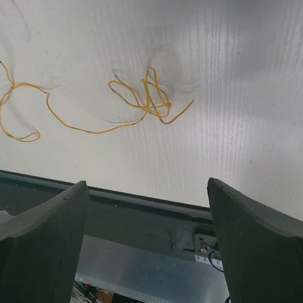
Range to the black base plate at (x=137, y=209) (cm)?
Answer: 35 cm
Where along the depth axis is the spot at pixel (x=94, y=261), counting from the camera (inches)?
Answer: 24 in
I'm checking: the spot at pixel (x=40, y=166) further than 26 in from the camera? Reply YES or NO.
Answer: NO
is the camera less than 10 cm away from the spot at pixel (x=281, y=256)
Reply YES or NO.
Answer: YES
